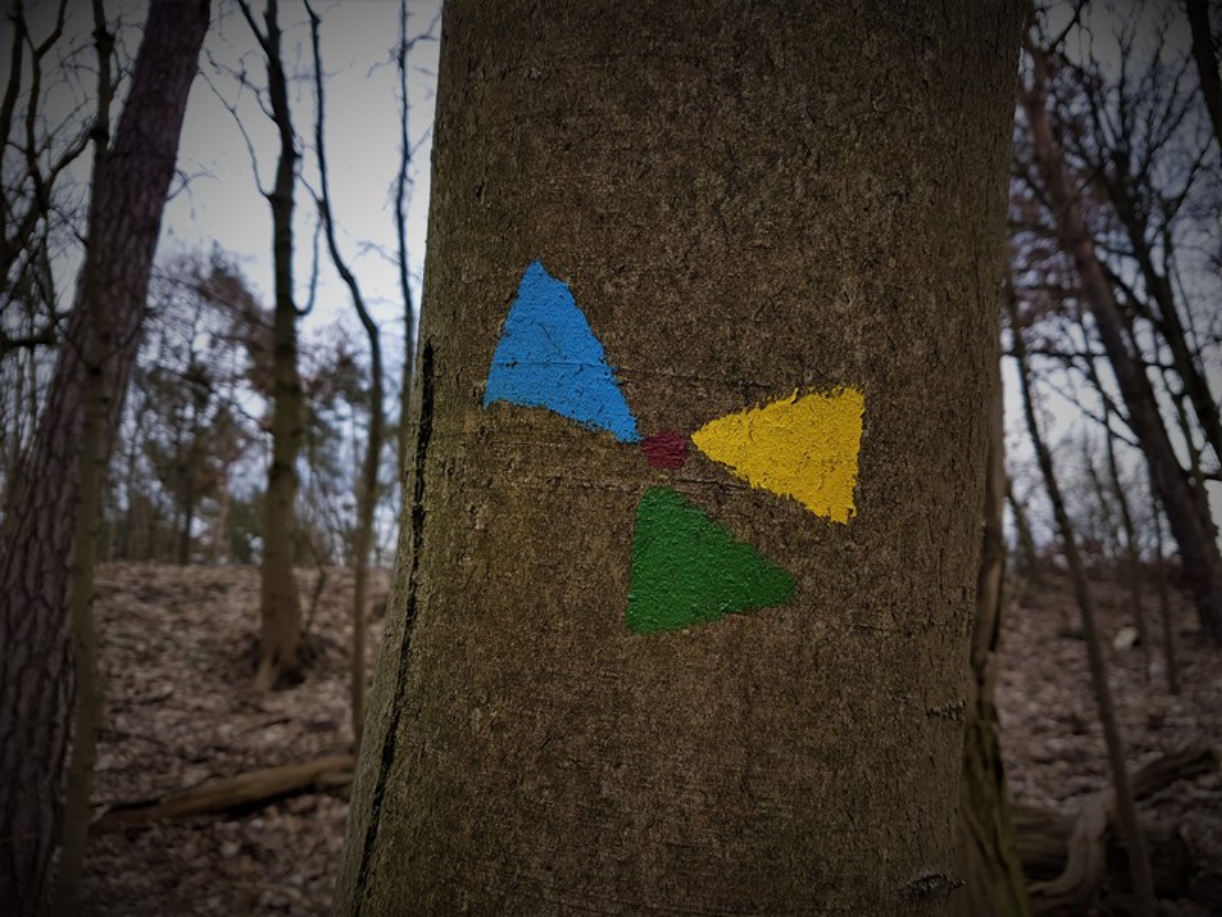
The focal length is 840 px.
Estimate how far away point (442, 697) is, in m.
0.58
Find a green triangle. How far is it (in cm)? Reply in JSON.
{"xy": [694, 569], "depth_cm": 55.9}
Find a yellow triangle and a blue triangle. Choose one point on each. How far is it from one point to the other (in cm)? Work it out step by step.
Yellow triangle: pixel (795, 448), depth ≈ 56.1 cm
Blue triangle: pixel (556, 359), depth ≈ 58.3 cm
Gap in the image plane ≈ 17.1 cm
Depth gap = 58.3 − 56.1 = 2.2 cm
Distance = √(gap in the image plane² + depth gap²) = √(17.1² + 2.2²) = 17.2 cm
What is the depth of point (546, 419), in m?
0.58
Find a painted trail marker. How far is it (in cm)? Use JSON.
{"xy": [665, 518], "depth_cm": 56.0}
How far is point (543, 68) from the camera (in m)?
0.60
